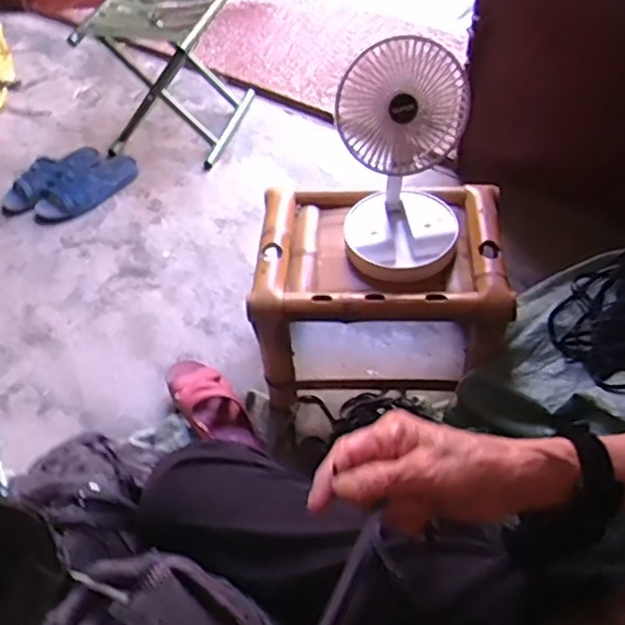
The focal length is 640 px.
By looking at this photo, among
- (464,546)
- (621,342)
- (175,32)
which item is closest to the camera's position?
(464,546)

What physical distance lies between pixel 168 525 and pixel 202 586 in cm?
6.5

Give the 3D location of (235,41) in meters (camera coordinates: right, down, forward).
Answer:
(-0.226, -0.790, 1.872)

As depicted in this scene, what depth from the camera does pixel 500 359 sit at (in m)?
0.907

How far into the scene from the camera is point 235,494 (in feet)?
1.605

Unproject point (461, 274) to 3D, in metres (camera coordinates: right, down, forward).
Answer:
(0.211, -0.054, 0.912)

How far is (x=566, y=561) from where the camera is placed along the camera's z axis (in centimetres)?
44.0

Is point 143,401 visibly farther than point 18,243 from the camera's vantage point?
No

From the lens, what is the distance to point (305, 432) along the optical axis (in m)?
1.042

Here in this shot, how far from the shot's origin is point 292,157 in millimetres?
1540

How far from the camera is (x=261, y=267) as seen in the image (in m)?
0.918

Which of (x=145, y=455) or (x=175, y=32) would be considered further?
(x=175, y=32)

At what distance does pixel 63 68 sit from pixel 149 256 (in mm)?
859

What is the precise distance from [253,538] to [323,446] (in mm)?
532

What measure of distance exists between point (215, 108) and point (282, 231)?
81.8 centimetres

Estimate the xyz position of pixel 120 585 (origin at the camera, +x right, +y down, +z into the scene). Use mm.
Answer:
(-139, 198, 465)

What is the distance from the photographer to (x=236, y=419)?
3.323ft

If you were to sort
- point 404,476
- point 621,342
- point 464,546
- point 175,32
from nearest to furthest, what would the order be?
point 404,476
point 464,546
point 621,342
point 175,32

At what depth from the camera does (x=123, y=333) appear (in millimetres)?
1184

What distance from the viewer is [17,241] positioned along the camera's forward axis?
135.9cm

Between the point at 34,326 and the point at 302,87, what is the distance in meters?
0.956

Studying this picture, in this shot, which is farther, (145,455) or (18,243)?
(18,243)

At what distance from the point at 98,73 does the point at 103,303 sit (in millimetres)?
948
